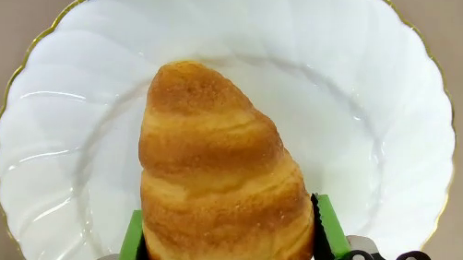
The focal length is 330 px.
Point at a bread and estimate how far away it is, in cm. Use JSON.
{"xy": [218, 204], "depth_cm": 10.7}
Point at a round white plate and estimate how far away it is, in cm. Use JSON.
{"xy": [351, 83], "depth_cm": 12.3}
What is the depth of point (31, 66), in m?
0.116
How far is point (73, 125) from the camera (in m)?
0.128
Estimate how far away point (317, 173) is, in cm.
14.1
